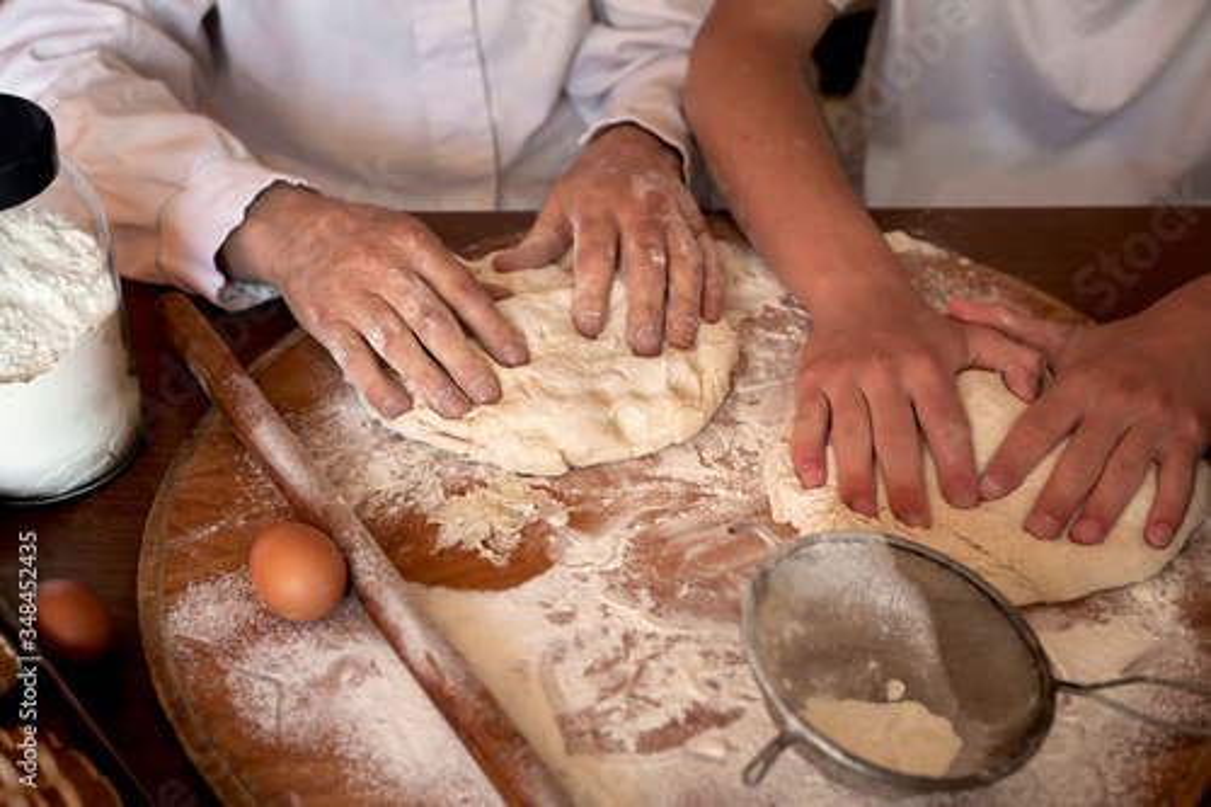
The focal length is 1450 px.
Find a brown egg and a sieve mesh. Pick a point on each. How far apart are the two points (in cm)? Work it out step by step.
Brown egg: at (296, 570), depth ≈ 72.6 cm
Sieve mesh: at (902, 640), depth ≈ 71.4 cm
Gap across the image ≈ 30.3 cm
Depth gap = 72.6 - 71.4 = 1.2 cm
Total distance = √(gap across the image² + depth gap²) = √(30.3² + 1.2²) = 30.3 cm
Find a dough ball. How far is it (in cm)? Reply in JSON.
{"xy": [577, 388], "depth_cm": 84.9}
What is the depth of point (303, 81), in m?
1.104
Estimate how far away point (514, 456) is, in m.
0.822
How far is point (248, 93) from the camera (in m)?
1.117
